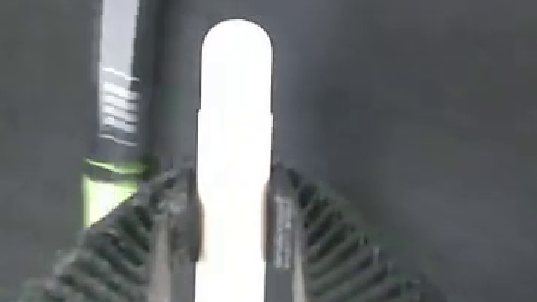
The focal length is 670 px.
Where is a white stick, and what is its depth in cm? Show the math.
Position in the image: (236, 111)
Edge pixels: (201, 240), (264, 241)
Size in the image = sqrt((264 - 201)^2 + (241 - 240)^2) = 63 px
Real size ≈ 1.2 cm
Depth = focal length * real size / size in the image = 670 * 1.2 / 63 = 12.8 cm
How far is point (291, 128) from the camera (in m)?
0.159
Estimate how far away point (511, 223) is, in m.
0.166
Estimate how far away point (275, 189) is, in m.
0.123
